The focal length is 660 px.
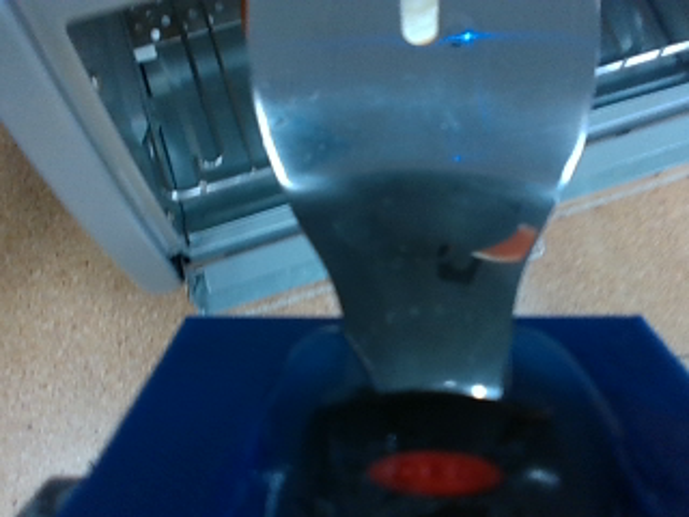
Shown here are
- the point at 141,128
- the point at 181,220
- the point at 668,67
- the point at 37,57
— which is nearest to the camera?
the point at 37,57

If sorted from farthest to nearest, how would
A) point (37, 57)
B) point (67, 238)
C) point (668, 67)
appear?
point (67, 238), point (668, 67), point (37, 57)

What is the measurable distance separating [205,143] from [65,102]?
0.282 feet

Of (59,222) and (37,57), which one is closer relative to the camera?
(37,57)

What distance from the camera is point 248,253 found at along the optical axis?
31.4cm

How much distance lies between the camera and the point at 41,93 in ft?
0.600

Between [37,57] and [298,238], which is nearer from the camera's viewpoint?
[37,57]

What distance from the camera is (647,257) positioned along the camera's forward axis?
39.9 centimetres

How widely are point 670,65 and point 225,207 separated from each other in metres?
0.233

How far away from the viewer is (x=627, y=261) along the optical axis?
1.305 feet

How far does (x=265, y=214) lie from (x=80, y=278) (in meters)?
0.144

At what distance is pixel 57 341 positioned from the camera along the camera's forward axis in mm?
372

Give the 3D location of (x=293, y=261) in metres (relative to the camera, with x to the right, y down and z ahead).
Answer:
(-0.030, 0.002, 0.317)

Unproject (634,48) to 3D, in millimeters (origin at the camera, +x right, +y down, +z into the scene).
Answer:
(147, -110, 350)

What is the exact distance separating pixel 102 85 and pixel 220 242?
0.366 feet

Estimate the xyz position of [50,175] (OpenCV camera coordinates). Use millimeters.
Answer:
(-96, -26, 208)

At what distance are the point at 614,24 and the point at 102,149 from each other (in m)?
0.281

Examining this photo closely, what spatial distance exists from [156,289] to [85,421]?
0.109 metres

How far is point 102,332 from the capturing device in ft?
1.228

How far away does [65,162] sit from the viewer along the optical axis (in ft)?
0.675

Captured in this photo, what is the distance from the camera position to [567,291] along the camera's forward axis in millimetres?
391

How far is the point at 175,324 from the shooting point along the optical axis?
1.236 feet
